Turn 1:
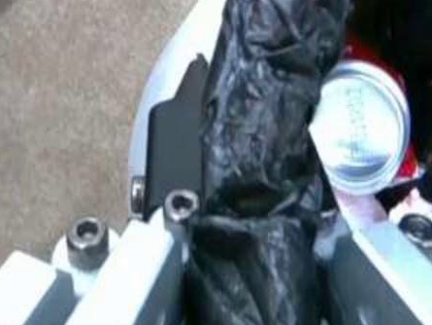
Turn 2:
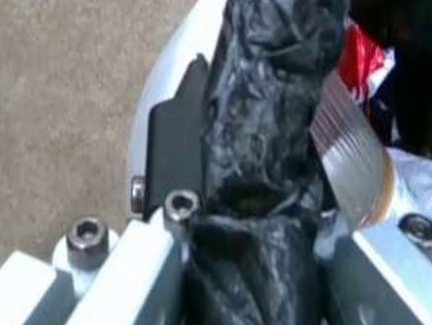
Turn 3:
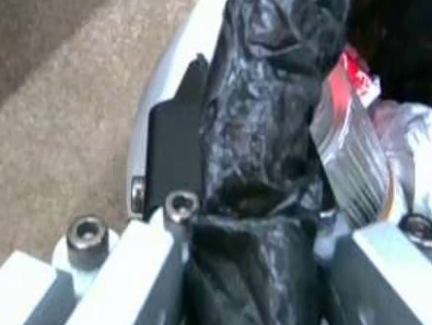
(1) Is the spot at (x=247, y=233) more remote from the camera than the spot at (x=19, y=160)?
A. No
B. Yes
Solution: A.
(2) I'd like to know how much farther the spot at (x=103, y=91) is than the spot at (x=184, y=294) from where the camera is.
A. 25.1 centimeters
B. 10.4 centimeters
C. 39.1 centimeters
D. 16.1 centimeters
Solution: C.
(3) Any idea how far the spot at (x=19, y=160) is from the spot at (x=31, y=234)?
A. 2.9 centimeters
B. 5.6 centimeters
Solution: B.
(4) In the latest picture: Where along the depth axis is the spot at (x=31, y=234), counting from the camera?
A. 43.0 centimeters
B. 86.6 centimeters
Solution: A.
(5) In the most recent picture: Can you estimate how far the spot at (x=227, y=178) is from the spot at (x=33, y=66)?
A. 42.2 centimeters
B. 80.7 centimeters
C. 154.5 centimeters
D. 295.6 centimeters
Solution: A.
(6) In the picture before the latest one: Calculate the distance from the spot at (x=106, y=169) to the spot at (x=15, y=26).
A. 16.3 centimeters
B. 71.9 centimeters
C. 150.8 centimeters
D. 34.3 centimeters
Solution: A.
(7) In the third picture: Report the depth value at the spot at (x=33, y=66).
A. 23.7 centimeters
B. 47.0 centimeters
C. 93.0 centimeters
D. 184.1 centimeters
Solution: B.
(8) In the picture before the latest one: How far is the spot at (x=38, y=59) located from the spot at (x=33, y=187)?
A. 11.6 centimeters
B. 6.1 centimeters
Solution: A.
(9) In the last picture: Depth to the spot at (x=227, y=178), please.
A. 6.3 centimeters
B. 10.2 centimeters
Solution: B.
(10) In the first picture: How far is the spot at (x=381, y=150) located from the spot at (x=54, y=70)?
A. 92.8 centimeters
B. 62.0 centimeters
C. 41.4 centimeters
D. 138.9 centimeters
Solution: C.
